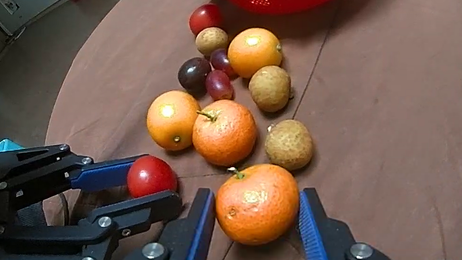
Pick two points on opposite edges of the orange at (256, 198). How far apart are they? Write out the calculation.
Real size ≈ 3.2 cm
Opposite edges: (248, 168), (268, 242)
Size in the image = sqrt((268 - 248)^2 + (242 - 168)^2) = 77 px
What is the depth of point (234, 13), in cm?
26.9
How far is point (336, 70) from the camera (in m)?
0.186
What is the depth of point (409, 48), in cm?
17.4
